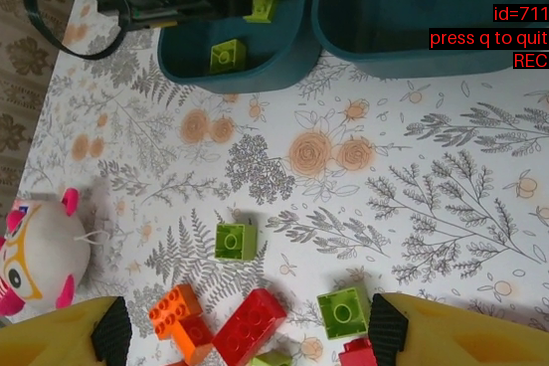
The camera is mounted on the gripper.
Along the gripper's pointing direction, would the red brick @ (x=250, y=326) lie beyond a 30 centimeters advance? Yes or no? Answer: no
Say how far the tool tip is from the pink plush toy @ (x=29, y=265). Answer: about 41.5 centimeters
